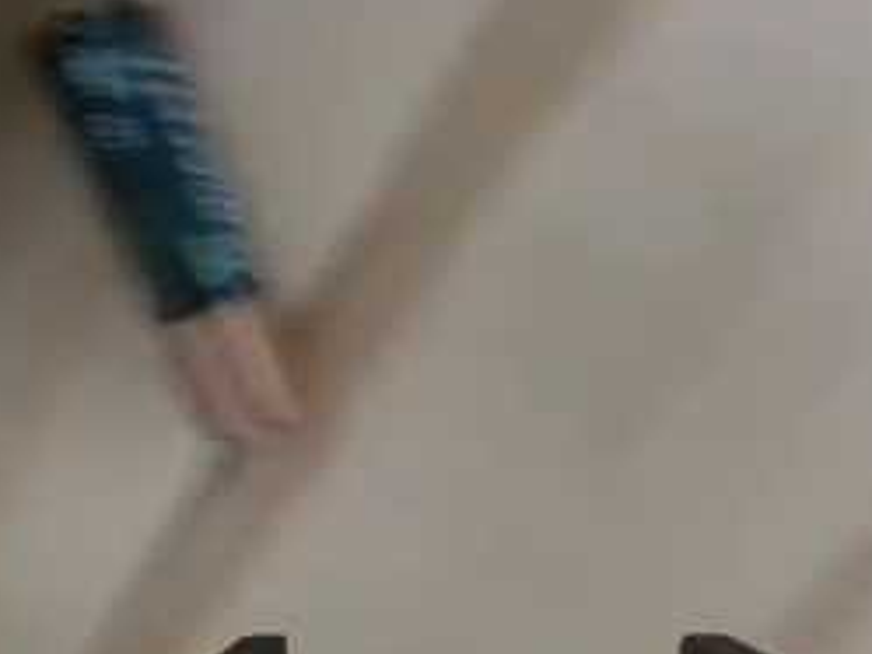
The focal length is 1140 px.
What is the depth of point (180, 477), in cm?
15.2
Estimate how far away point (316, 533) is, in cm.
15.6
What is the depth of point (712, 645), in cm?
9.9
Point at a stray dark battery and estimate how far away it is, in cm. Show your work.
Location: (162, 187)
Opposite edges: (86, 9), (271, 436)
Size in the image = sqrt((271 - 86)^2 + (436 - 9)^2) = 465 px
Actual size: about 5.5 cm
Depth = focal length * actual size / size in the image = 1140 * 5.5 / 465 = 13.5 cm
